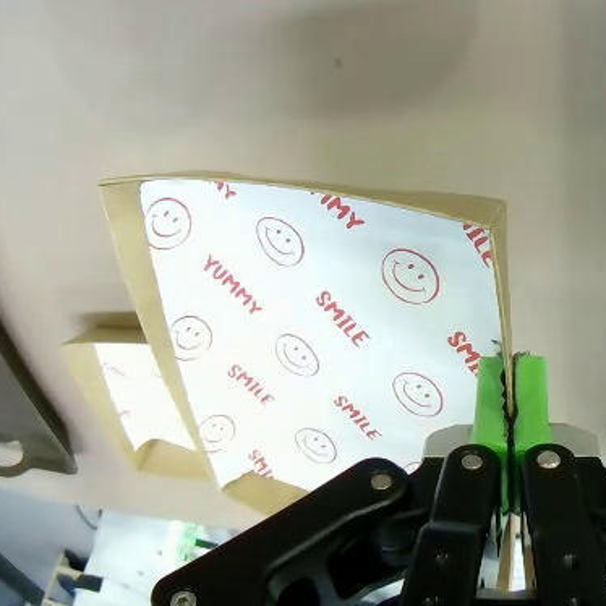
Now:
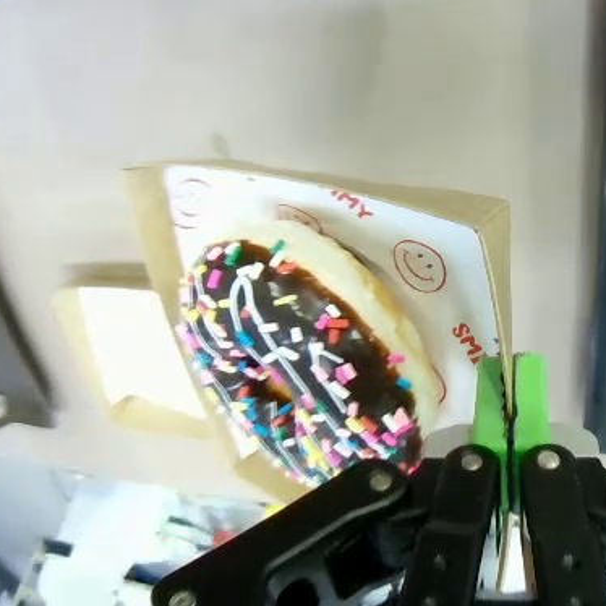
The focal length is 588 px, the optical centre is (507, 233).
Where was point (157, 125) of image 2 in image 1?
[161, 172]
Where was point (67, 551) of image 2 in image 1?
[96, 585]
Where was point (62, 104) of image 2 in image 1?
[56, 153]
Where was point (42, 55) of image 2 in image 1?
[30, 102]
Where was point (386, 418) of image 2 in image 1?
hidden
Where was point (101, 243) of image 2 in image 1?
[110, 294]
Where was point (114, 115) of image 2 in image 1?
[113, 163]
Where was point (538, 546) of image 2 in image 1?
on the gripper
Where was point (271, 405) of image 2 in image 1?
hidden
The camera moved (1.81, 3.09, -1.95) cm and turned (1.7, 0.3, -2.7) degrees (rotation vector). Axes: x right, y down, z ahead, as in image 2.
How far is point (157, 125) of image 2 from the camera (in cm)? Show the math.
In image 1: (161, 172)
Lens distortion: too large to triangulate
Depth by eye ~ 31.1 cm
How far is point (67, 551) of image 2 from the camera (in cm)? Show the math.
In image 1: (96, 585)
Lens distortion: too large to triangulate
Depth by eye ~ 52.7 cm
